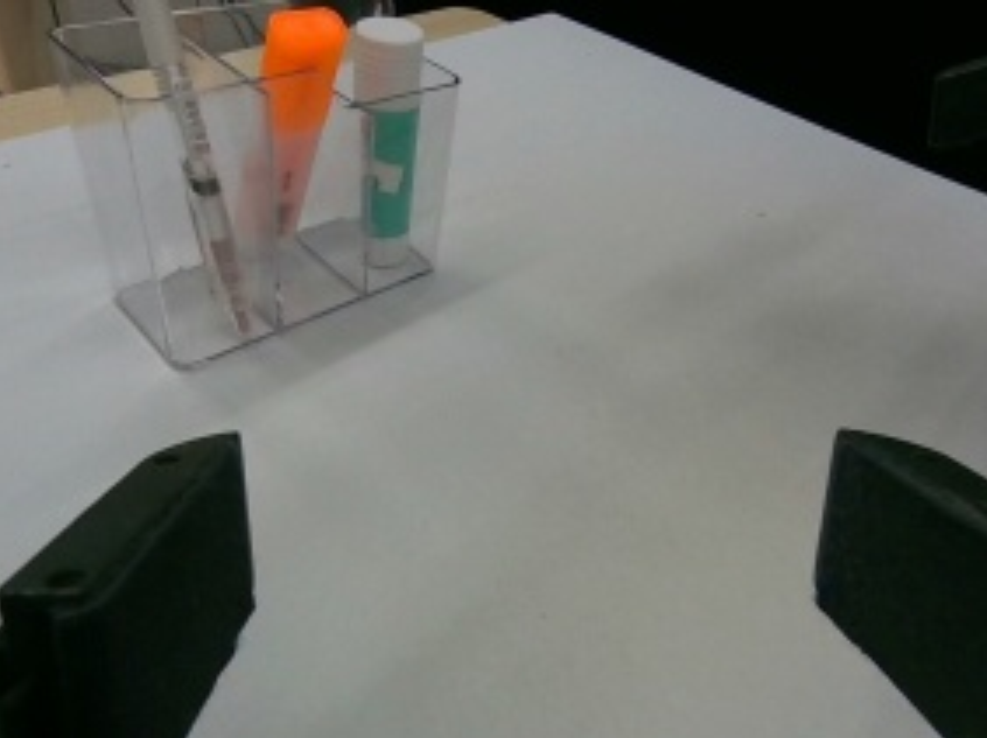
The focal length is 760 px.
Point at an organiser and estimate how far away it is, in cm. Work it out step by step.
Position in the image: (204, 306)
Edge pixels: (92, 204), (453, 121)
Span in the image = sqrt((453 - 92)^2 + (204 - 121)^2) = 370 px
True span ≈ 13.7 cm
Distance from the camera = focal length * true span / span in the image = 760 * 13.7 / 370 = 28.1 cm
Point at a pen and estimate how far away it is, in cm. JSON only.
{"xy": [211, 197], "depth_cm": 23.9}
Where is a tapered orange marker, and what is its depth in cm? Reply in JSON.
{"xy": [292, 57], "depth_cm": 24.6}
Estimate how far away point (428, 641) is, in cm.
21.6
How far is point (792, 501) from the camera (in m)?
0.274
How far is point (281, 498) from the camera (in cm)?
24.4
